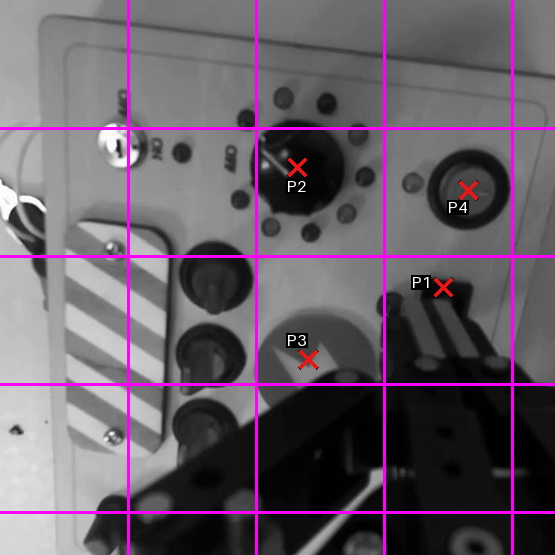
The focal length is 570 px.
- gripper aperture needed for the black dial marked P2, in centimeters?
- The black dial marked P2: about 2.6 centimetres.
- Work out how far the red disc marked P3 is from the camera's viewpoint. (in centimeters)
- Estimated at 18.1 centimetres.
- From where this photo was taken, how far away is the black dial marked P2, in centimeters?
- Close to 15.4 centimetres.
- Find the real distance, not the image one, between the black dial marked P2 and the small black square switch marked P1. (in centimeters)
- About 5.7 centimetres.
